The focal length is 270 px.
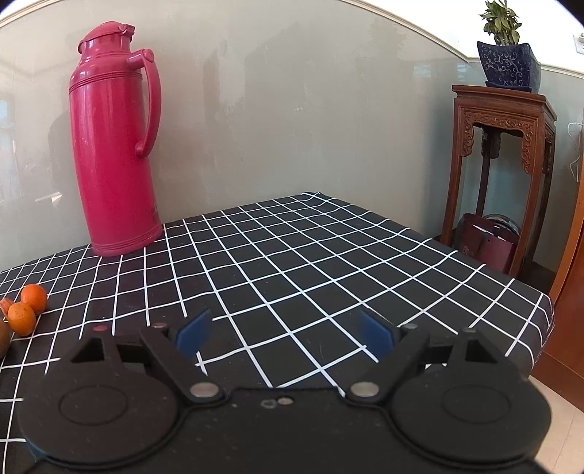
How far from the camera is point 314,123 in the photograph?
578 mm

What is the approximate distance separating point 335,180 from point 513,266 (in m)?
0.581

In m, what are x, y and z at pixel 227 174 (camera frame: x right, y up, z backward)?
(-0.119, 0.149, -0.531)

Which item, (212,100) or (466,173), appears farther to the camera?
(466,173)

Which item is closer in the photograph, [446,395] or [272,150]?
[446,395]

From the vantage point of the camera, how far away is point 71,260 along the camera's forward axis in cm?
35.1

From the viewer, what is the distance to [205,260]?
0.343 metres

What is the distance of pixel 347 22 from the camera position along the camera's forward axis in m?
0.507

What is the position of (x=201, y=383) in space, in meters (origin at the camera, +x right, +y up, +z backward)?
(-0.021, -0.033, -0.058)

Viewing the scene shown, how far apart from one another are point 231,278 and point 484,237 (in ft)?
2.415

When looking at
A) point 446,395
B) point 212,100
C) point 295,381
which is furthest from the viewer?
point 212,100

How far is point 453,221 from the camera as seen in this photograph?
0.814 metres

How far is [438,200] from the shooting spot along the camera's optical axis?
913 mm

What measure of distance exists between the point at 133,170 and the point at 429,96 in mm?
900

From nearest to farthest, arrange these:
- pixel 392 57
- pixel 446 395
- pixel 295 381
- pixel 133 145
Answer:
1. pixel 446 395
2. pixel 295 381
3. pixel 133 145
4. pixel 392 57

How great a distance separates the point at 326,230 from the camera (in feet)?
1.355

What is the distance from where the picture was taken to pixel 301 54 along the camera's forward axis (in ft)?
1.639

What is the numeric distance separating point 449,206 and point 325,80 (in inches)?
21.65

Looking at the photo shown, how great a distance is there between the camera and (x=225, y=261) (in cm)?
33.8

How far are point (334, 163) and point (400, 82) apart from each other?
14.21 inches

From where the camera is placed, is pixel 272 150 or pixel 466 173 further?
pixel 466 173

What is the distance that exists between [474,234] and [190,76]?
0.844 meters

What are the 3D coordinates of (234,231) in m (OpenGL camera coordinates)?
(-0.082, 0.026, -0.427)
